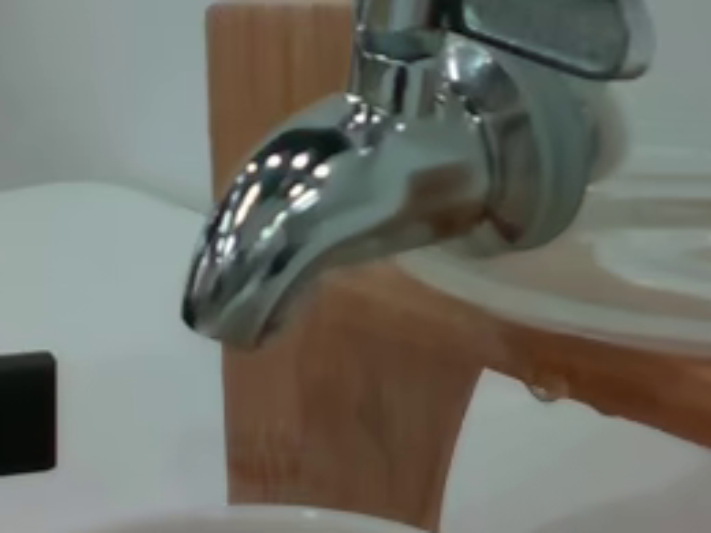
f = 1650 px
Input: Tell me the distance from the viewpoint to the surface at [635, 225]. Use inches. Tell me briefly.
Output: The camera is separated from the surface at [635, 225] by 10.0 inches.
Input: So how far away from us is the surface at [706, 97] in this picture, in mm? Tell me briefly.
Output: From the lens, the surface at [706, 97] is about 242 millimeters away.
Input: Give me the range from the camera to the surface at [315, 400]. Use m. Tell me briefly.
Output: The depth of the surface at [315, 400] is 0.338 meters.
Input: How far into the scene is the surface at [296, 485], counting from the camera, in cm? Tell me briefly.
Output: Measured from the camera, the surface at [296, 485] is 34.5 centimeters away.
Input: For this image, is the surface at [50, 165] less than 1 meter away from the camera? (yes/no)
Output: Yes
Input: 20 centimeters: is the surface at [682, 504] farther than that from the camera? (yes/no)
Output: Yes
